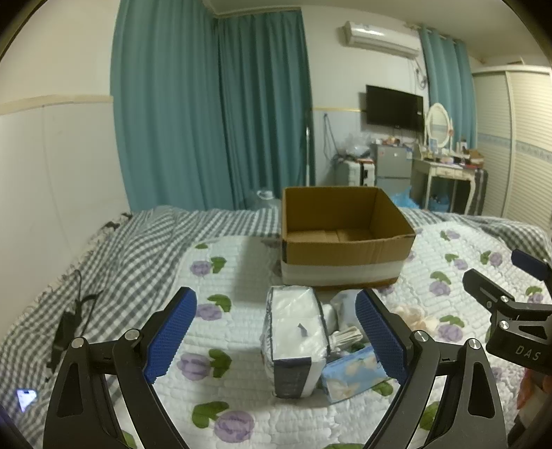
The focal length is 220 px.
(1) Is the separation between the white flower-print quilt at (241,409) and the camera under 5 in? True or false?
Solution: false
